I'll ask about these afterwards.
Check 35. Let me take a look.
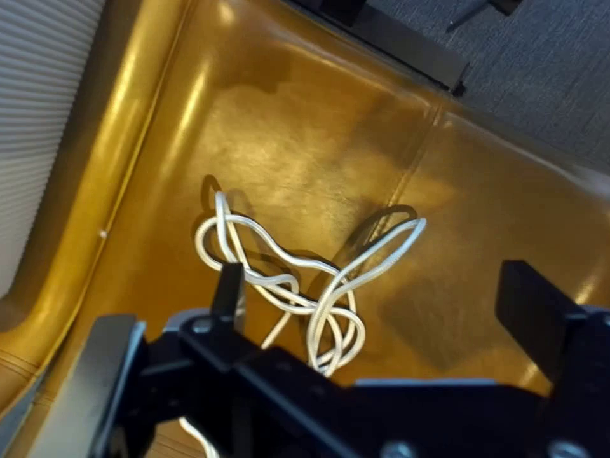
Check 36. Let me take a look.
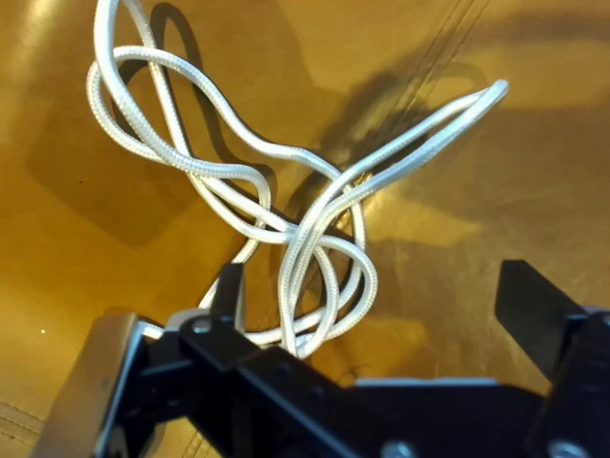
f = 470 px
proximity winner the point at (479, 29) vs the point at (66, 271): point at (479, 29)
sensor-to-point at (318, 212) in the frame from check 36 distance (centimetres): 24
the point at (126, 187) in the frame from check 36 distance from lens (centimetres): 25
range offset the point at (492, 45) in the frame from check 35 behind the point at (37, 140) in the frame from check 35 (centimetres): 67
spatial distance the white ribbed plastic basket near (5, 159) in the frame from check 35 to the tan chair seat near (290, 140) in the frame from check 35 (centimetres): 21
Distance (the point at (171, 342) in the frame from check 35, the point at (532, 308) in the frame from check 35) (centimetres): 10
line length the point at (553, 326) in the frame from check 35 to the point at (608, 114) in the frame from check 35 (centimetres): 114
